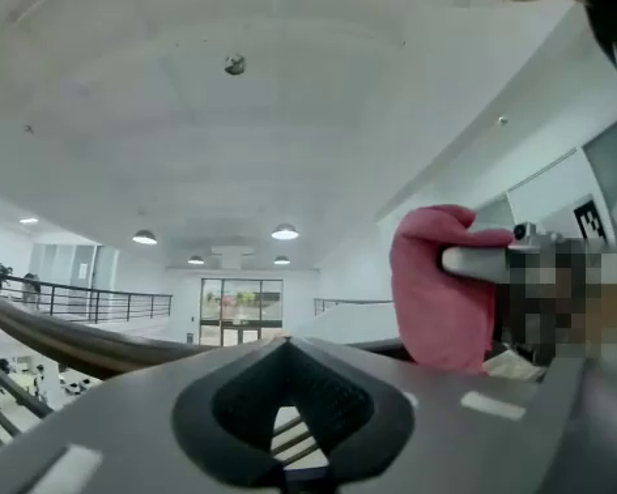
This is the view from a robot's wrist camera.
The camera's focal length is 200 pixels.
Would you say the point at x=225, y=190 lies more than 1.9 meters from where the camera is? yep
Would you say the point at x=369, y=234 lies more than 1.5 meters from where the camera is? yep
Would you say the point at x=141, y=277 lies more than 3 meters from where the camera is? yep
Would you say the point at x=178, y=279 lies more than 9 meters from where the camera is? nope
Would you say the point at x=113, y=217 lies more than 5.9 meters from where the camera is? nope
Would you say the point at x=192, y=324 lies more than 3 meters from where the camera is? yep
